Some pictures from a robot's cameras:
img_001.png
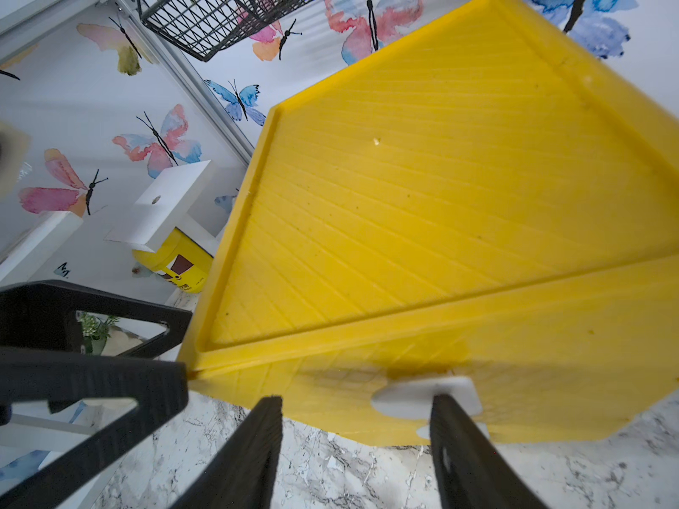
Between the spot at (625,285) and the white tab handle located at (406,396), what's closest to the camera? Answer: spot at (625,285)
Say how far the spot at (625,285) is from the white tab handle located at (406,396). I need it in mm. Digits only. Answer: 69
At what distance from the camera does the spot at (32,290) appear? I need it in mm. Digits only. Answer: 134
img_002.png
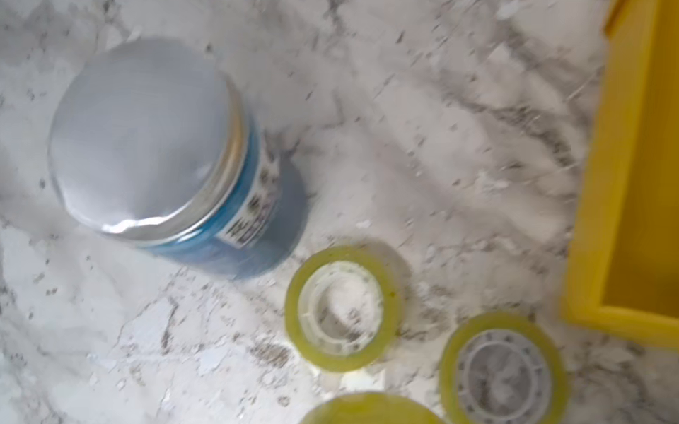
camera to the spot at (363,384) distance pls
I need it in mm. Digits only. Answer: 197
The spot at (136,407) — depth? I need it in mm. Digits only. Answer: 214
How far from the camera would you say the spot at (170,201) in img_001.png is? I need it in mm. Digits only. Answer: 411
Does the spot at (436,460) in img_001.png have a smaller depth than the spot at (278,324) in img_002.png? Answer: yes
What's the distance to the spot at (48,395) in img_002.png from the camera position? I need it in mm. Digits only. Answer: 224
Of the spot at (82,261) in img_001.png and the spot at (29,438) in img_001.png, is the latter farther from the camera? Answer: no
